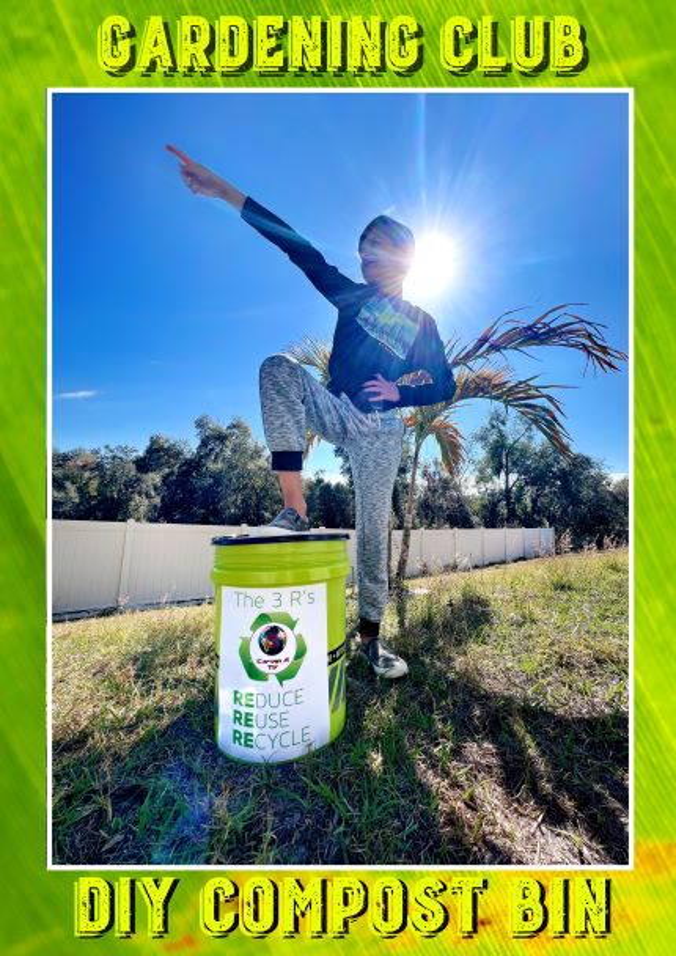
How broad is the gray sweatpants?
About 0.39 m, judging by the image.

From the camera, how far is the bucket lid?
Maybe 0.97 m.

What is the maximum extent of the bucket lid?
Roughly 0.29 m.

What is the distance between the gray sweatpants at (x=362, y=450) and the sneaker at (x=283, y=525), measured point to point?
Somewhere around 0.37 m.

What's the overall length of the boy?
I'd put the boy at 1.44 m.

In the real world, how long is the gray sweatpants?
Around 0.83 m long.

